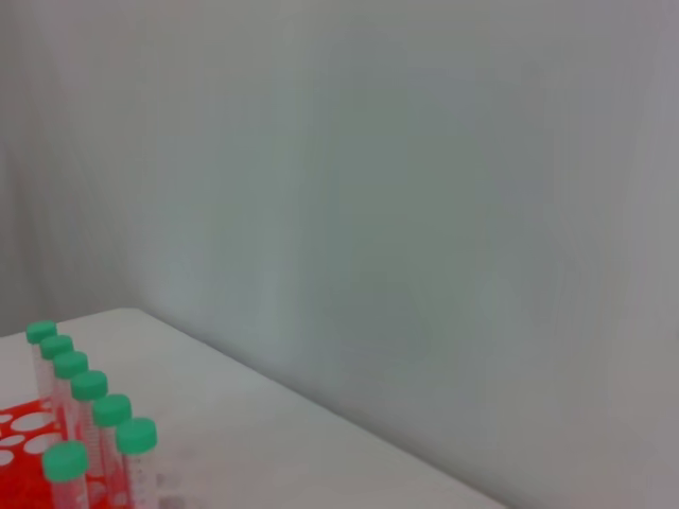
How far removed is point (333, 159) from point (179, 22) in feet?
0.745

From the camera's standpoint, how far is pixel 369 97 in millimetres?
470

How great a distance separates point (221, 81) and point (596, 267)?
36.8 cm

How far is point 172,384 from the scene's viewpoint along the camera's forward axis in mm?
589

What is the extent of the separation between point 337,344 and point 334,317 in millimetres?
24

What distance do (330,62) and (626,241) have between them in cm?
25.2

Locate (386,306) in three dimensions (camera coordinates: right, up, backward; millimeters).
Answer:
(31, -40, -500)

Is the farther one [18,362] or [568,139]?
[18,362]

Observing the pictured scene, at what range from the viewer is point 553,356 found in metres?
0.412

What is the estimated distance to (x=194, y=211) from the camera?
2.147 feet

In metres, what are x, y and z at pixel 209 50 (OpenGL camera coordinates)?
(-0.124, 0.186, -0.585)

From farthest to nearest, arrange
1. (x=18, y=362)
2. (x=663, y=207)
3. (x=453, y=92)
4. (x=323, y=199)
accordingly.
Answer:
(x=18, y=362), (x=323, y=199), (x=453, y=92), (x=663, y=207)

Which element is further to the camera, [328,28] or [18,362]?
[18,362]

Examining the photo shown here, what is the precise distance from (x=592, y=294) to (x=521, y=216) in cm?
6.4

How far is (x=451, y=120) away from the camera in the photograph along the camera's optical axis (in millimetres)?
428

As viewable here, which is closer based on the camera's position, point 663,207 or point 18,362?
point 663,207

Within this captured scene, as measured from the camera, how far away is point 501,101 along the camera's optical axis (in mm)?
401

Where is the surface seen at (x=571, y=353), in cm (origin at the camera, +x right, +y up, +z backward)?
(14.0, -6.1, -40.4)

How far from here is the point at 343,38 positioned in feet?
1.560

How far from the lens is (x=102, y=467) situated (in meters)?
0.370

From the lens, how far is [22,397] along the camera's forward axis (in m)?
0.563

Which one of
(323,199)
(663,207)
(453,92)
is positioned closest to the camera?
(663,207)

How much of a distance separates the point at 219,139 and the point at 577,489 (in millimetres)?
416
